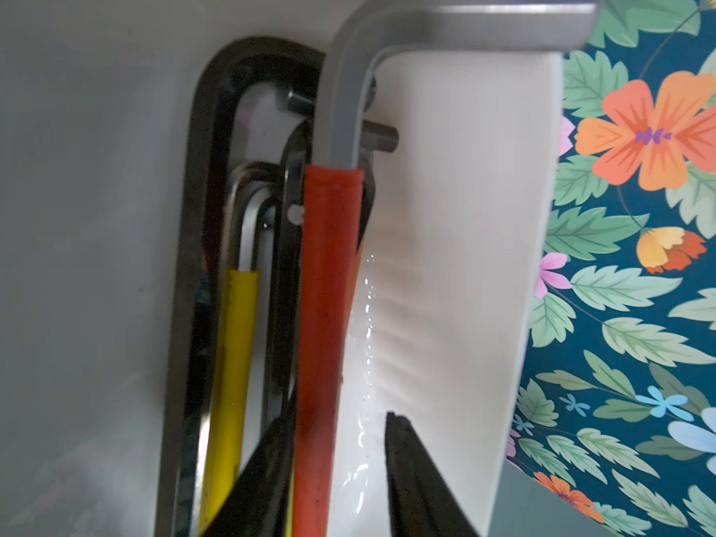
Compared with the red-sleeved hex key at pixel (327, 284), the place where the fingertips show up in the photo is lower.
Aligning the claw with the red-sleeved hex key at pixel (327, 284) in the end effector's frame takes 0.5 cm left and 4.4 cm up.
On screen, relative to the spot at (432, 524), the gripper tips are higher.
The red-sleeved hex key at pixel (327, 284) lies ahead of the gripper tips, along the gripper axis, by 0.6 cm.
